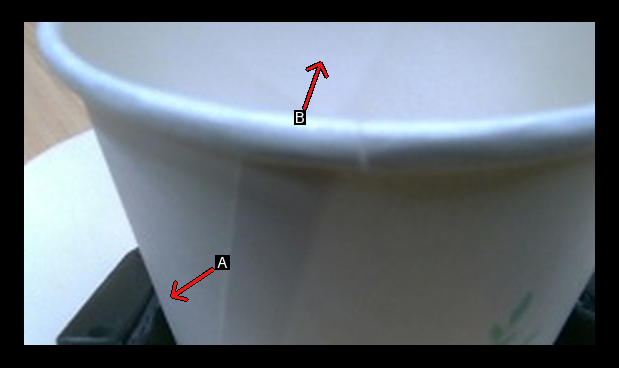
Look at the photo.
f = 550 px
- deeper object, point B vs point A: Point B
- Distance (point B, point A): 5 cm
